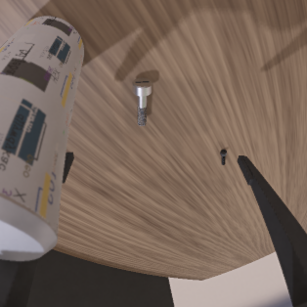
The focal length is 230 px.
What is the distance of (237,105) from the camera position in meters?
0.21

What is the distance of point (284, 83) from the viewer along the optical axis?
198 mm

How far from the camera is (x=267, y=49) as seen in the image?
166mm

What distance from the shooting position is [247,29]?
15.0cm

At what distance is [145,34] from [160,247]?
0.46 m

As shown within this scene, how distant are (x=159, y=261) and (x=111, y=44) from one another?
0.58 metres

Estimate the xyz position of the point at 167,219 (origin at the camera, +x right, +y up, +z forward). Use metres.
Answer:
(0.023, -0.111, 0.373)

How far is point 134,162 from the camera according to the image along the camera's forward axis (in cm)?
24.6

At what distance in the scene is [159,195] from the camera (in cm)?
30.7

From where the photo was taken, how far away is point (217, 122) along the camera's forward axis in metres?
0.22

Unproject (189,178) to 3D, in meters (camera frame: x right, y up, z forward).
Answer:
(0.045, -0.032, 0.288)

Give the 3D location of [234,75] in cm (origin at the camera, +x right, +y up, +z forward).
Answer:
(7.1, 6.6, 18.2)

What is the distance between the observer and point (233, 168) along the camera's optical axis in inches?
11.48

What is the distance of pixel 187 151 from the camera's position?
0.808 feet
